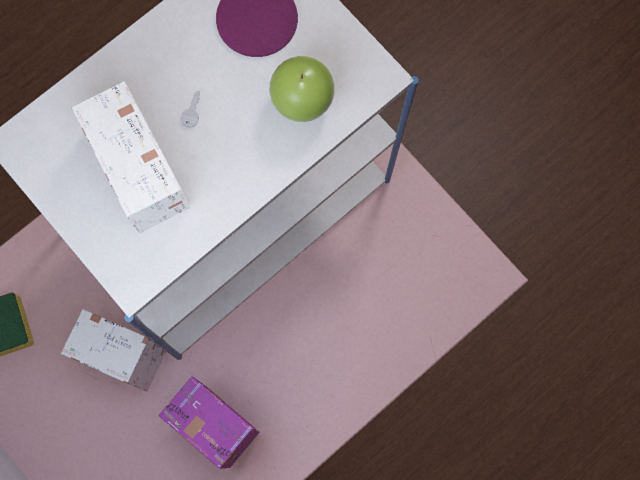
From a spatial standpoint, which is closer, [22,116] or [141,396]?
[22,116]

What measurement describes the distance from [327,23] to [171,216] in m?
0.271

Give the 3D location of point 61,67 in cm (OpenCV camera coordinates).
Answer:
(-62.2, -41.5, 238.8)

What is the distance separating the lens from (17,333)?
4.461ft

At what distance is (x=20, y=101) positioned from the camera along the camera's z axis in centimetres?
236.9

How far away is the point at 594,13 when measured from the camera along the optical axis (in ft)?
7.975

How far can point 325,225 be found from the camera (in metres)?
1.420

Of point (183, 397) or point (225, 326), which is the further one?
point (225, 326)

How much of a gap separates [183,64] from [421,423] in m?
1.344

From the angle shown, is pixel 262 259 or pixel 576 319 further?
pixel 576 319

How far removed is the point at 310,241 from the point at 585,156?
1153mm

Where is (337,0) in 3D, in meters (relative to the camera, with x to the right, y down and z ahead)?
(0.019, -0.262, 1.085)

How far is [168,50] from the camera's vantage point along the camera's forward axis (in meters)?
1.071

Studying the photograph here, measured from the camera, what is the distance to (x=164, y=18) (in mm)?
1079

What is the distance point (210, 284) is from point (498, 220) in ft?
4.069

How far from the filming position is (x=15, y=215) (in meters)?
2.308

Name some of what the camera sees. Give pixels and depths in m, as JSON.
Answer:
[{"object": "key", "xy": [191, 112], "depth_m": 1.052}]

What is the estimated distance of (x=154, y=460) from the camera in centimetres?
135.9
